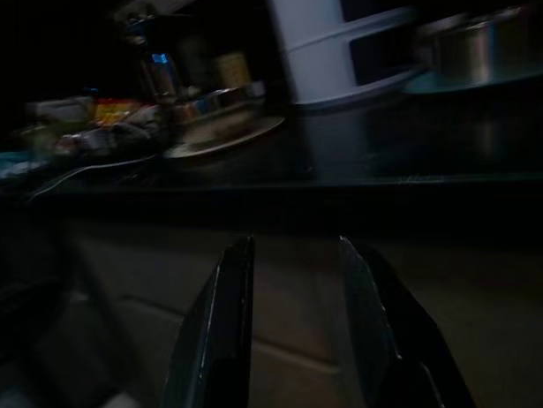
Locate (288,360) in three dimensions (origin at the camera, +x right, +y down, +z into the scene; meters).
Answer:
(0.021, 0.200, 0.461)

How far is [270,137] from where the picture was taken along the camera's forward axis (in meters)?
0.524

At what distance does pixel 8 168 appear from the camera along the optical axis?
868mm

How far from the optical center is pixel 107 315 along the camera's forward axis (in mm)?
834

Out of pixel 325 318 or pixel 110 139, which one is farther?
pixel 110 139

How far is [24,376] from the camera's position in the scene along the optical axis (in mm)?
842

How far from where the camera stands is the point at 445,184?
216mm

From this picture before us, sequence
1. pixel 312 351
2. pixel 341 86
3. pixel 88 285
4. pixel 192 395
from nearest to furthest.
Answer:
pixel 192 395 → pixel 312 351 → pixel 341 86 → pixel 88 285

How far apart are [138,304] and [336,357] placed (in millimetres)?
449

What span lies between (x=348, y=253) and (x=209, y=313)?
0.151ft

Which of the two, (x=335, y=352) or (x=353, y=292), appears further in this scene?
(x=335, y=352)

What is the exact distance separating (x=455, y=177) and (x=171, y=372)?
0.206 metres

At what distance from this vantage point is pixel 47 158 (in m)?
0.822

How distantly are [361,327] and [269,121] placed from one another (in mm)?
536

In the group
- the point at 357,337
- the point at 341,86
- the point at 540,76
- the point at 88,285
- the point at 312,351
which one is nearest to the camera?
the point at 357,337

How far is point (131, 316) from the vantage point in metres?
0.766

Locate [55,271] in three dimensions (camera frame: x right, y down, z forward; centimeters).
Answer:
(-50.5, 15.7, 82.6)

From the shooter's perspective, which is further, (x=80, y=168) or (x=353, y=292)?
(x=80, y=168)

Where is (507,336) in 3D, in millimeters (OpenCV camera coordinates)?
(174, 98, 267)

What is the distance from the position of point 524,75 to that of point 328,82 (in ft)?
1.004

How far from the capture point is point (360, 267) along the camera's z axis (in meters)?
0.093

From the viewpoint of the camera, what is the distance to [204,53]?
0.915 metres

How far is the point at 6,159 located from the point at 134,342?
1.911 feet
